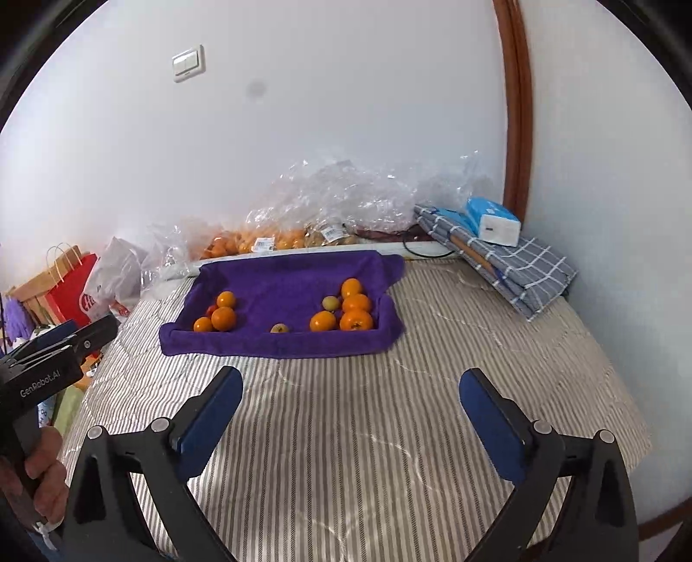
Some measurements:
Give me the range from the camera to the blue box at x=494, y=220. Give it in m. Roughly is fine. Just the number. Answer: 0.45
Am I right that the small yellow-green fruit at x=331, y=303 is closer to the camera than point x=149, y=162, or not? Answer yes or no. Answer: Yes.
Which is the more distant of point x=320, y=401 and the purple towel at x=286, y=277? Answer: purple towel at x=286, y=277
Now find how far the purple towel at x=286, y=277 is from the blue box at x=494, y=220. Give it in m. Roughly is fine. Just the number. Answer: 0.42
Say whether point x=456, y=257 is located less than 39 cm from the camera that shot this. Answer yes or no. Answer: No.
